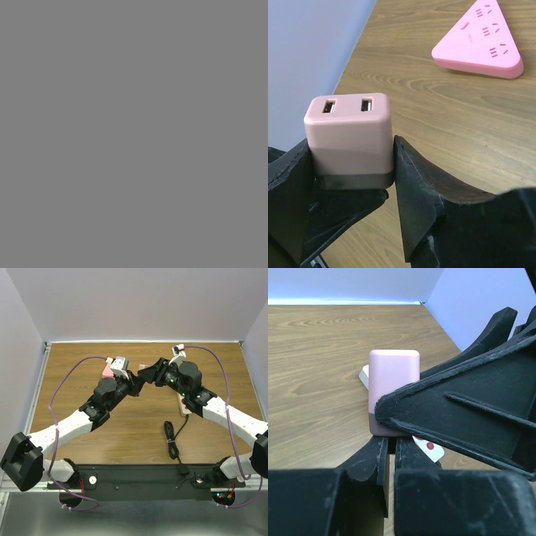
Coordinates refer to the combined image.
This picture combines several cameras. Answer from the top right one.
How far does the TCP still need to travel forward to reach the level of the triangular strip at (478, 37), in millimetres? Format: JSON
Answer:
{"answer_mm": 251}
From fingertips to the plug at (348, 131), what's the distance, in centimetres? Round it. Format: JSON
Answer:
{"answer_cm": 3}
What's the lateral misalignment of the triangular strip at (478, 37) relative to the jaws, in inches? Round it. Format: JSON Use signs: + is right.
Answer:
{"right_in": 7}
